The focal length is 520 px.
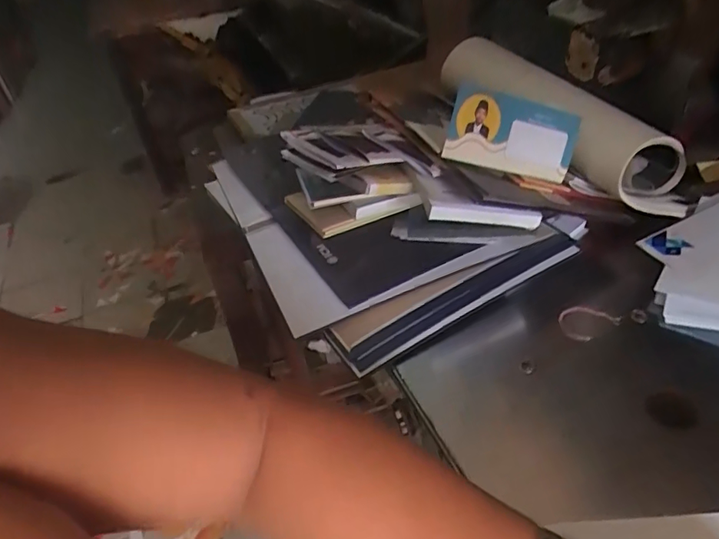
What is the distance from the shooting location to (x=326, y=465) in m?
0.269

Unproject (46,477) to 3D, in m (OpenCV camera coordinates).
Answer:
(-0.107, 0.071, 0.176)

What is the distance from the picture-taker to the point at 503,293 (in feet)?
1.765

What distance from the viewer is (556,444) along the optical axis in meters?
0.428

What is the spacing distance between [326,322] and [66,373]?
0.332m

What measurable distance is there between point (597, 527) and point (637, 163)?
0.402 m

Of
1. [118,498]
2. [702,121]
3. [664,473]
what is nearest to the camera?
[118,498]

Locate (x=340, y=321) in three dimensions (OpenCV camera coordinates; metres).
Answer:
(-0.019, 0.053, 0.524)

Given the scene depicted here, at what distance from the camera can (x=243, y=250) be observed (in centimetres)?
86.5

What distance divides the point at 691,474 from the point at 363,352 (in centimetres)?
28.2

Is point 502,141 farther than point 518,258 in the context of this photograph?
No

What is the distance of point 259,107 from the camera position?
3.459 ft

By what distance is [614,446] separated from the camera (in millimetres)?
420

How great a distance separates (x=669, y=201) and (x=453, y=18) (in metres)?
0.596

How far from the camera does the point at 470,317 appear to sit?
0.526 meters

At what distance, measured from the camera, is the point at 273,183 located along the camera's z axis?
2.339 ft

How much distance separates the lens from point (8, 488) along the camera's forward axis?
0.161 meters

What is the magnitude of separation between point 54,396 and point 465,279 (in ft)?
1.386

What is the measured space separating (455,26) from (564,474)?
0.849m

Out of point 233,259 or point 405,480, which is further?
point 233,259

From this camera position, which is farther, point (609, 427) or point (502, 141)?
point (502, 141)

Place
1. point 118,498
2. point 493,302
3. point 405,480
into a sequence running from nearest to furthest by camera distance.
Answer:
point 118,498 → point 405,480 → point 493,302

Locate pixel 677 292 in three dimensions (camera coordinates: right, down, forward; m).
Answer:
(0.305, 0.022, 0.496)
